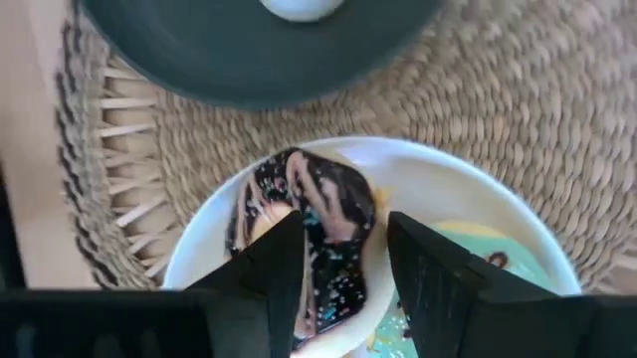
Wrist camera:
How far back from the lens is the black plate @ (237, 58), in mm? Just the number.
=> 163
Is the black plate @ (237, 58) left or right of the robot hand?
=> left
